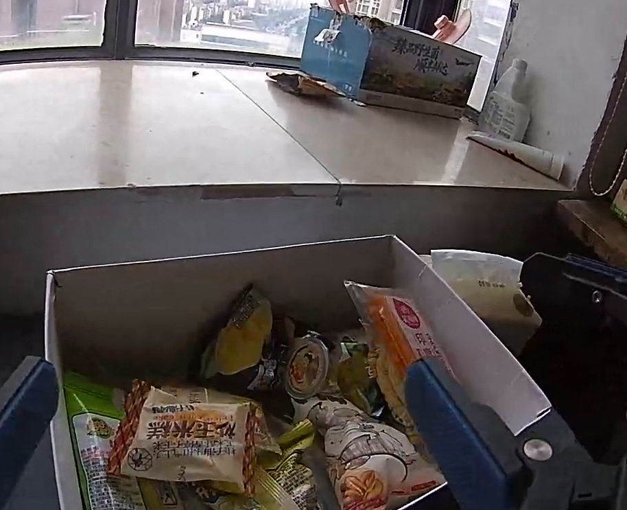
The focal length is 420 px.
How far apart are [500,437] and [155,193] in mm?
318

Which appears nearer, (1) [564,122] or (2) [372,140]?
(2) [372,140]

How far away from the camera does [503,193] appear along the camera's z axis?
56.5 centimetres

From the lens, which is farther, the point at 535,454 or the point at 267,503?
the point at 267,503

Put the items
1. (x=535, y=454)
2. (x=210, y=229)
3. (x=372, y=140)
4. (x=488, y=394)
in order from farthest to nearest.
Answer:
1. (x=372, y=140)
2. (x=210, y=229)
3. (x=488, y=394)
4. (x=535, y=454)

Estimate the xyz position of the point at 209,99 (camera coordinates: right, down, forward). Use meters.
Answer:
(-0.145, -0.225, 0.565)

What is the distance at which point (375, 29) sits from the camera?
0.653m

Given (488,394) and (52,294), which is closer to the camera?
(52,294)

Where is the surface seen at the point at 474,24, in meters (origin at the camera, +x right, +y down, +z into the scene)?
(0.419, -0.546, 0.870)

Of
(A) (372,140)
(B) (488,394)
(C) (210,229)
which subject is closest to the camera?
(B) (488,394)

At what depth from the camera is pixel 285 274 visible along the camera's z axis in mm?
333

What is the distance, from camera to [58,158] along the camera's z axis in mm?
330

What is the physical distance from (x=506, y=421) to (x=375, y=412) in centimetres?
10.3

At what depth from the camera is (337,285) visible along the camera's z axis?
36.8 centimetres

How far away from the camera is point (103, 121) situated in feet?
1.393

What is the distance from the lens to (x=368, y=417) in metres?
0.268

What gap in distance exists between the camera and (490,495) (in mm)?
74

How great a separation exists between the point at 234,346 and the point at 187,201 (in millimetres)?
133

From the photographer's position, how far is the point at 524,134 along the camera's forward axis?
0.763m

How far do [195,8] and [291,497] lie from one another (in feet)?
2.859

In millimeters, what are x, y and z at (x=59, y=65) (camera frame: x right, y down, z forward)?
(-447, -346, 605)

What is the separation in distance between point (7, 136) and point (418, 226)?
1.597 ft

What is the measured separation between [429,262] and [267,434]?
10.07 inches
